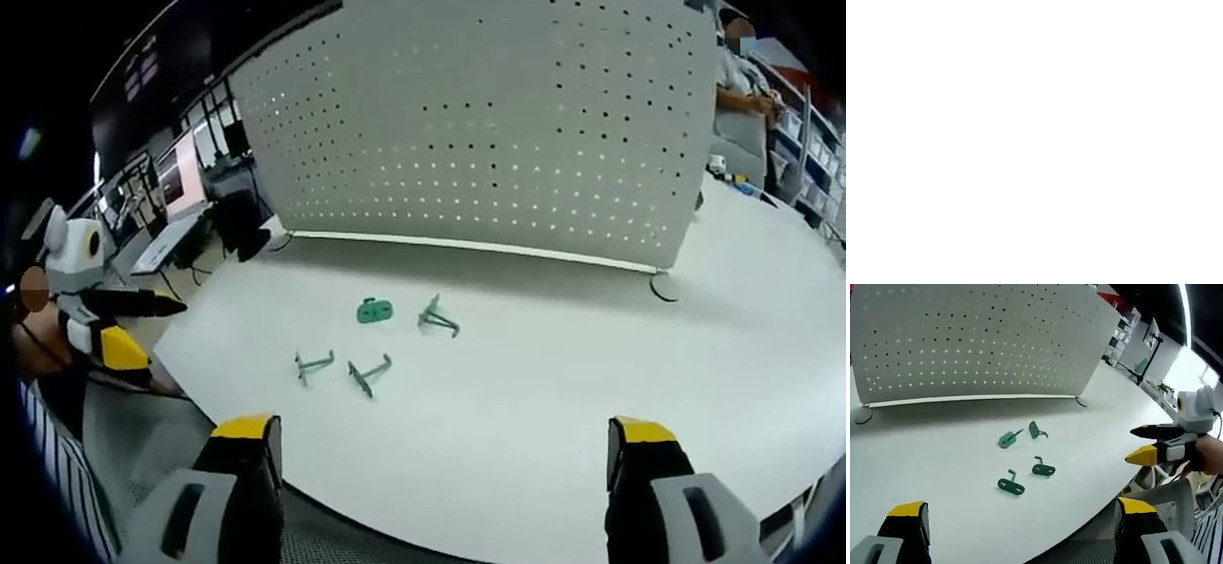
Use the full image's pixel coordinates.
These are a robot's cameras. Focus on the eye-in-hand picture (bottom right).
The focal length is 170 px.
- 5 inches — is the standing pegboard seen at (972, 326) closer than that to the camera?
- Nope
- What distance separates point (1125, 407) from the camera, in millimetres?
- About 825 millimetres.
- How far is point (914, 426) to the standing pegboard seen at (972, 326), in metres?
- About 0.23 metres apart.
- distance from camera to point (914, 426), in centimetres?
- Approximately 27 centimetres.
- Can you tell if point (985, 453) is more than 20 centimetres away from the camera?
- Yep
